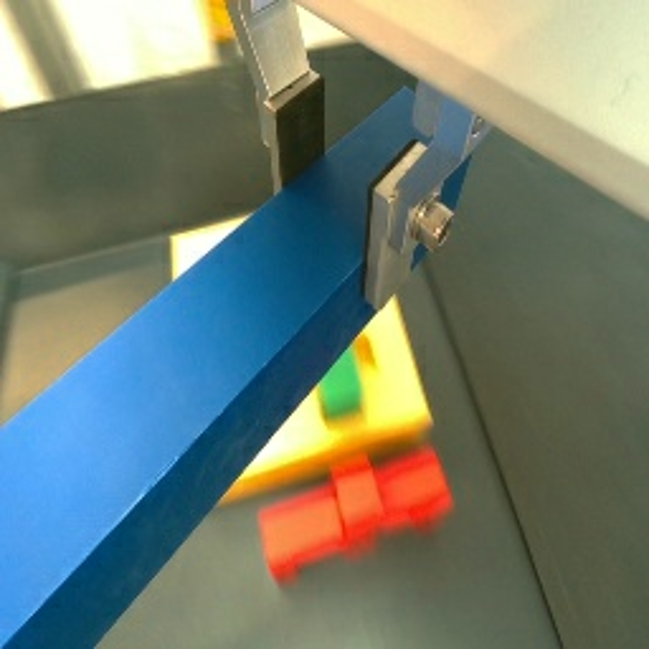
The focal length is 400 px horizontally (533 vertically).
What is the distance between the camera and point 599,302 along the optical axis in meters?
0.348

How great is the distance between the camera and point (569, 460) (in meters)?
0.349

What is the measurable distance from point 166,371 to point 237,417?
0.020 metres

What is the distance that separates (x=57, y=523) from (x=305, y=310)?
70 mm

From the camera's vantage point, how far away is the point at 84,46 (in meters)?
0.502

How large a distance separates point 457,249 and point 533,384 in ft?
0.488

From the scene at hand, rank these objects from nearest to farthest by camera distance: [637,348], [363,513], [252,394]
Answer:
[252,394], [363,513], [637,348]

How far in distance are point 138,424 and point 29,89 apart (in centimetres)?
51.5

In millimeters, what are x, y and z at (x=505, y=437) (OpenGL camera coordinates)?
(189, -85, -395)

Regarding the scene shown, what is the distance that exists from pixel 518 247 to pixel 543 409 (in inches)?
5.07

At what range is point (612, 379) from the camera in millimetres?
332

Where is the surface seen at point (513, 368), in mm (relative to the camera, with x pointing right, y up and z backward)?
(199, -34, -399)

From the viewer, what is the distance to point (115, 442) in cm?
9.3

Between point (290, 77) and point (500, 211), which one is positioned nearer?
point (290, 77)

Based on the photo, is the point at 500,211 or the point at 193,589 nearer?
the point at 193,589

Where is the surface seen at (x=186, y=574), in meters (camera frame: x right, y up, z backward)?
(-0.123, -0.176, -0.369)

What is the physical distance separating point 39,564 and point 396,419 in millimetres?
320

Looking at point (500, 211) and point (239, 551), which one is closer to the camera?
point (239, 551)

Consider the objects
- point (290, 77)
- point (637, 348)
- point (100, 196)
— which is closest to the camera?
point (290, 77)

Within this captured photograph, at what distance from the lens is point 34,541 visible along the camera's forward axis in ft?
0.271

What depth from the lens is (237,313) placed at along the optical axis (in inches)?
4.41

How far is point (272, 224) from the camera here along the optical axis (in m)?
0.129

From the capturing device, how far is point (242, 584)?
365mm
